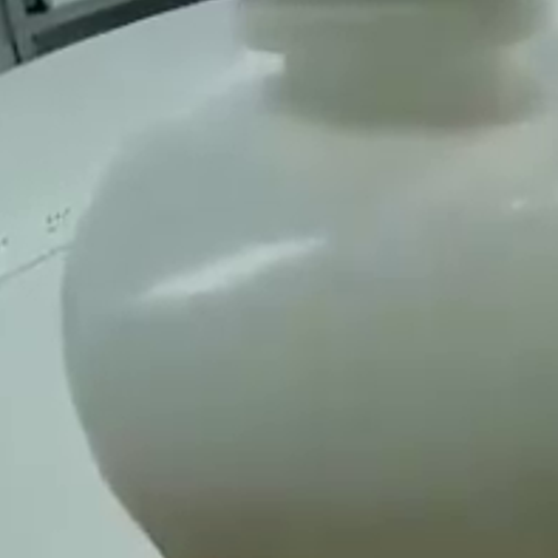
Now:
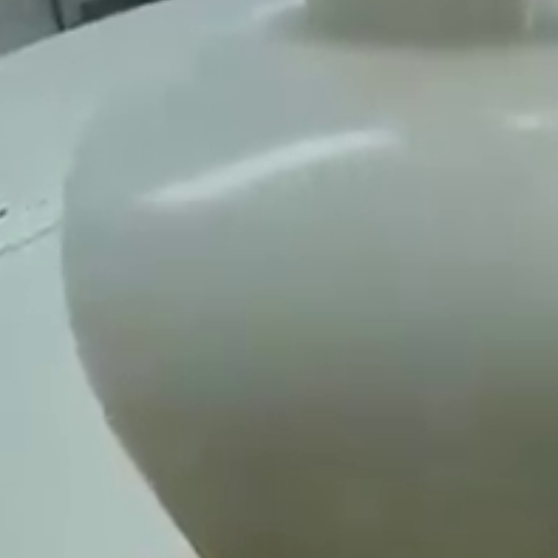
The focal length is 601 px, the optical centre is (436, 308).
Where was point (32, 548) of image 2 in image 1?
out of view
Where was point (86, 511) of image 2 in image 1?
out of view
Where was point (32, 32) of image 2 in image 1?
out of view
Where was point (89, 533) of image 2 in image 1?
out of view
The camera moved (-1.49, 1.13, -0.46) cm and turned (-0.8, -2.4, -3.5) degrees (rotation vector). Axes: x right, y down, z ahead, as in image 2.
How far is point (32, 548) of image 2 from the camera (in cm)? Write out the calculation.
Same point in image 1: out of view, so can't triangulate
Estimated depth ≈ 13.0 cm
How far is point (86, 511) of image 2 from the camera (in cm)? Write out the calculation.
Same point in image 1: out of view, so can't triangulate
Estimated depth ≈ 14.1 cm
